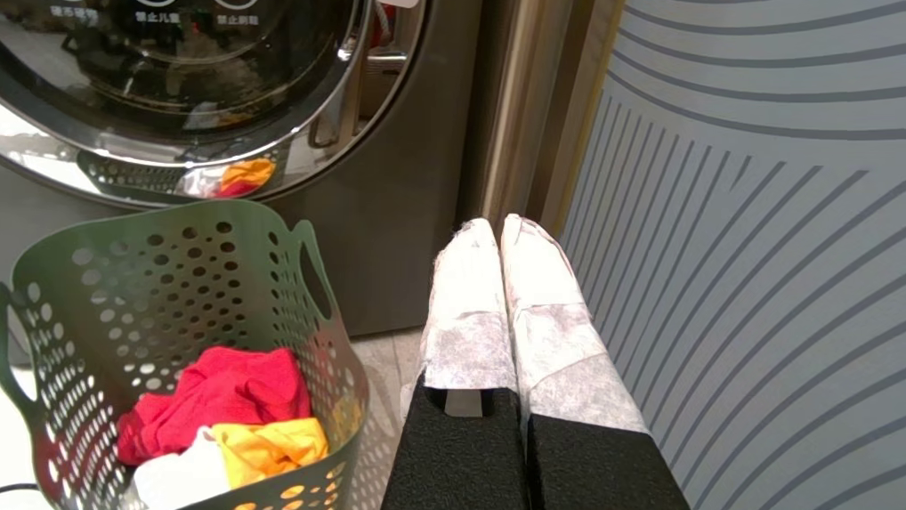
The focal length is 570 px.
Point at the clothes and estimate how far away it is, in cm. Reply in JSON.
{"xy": [222, 413], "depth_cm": 66.3}
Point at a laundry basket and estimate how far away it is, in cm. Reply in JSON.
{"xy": [56, 310], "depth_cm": 62.8}
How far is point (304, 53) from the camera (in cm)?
62.7
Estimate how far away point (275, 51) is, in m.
0.617
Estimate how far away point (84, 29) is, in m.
0.559
